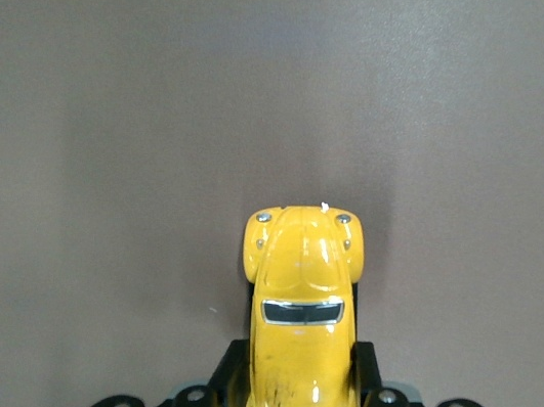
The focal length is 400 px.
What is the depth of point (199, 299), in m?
0.17
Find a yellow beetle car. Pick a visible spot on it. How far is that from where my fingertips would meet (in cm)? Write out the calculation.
Where the fingertips would meet: at (304, 363), depth ~ 16.4 cm
Yellow beetle car: at (303, 251), depth ~ 14.3 cm
Forward = object depth - fingertip depth = 14.3 - 16.4 = -2.1 cm
Right of the fingertips ~ 0.1 cm
Down from the fingertips ~ -4.8 cm
Distance = sqrt(forward**2 + right**2 + down**2) = sqrt((-2.1)**2 + 0.1**2 + (-4.8)**2) = 5.2 cm
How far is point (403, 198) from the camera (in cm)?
17.5
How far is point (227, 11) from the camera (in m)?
0.17
